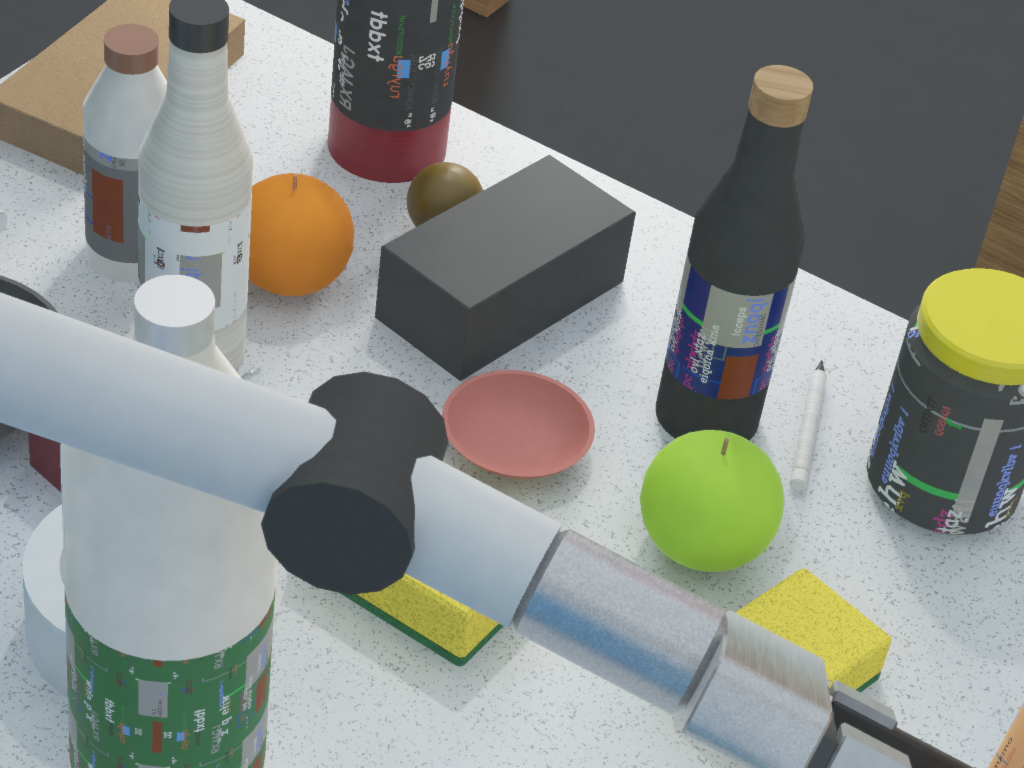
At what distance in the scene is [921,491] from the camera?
1.240 meters

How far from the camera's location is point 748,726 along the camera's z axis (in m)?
0.722

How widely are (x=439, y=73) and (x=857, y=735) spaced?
74.1 centimetres

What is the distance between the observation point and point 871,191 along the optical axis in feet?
9.566

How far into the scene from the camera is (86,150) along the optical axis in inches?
50.87

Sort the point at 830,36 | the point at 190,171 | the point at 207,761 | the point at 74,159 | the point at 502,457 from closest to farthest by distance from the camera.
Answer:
1. the point at 207,761
2. the point at 190,171
3. the point at 502,457
4. the point at 74,159
5. the point at 830,36

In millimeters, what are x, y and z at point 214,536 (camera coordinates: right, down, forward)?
(-116, 59, 894)

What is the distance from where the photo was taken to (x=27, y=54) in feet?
9.620

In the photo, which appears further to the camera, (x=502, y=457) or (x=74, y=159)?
(x=74, y=159)

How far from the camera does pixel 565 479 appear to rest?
1.260 metres

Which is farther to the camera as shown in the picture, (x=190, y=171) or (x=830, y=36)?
(x=830, y=36)

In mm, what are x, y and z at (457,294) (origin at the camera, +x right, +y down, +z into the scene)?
(-30, -50, 1279)

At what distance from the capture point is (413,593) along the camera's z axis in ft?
3.745

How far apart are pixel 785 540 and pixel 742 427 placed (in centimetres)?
7.5

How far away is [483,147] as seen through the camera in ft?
4.837

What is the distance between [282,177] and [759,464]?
1.095ft

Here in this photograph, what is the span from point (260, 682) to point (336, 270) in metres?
0.389
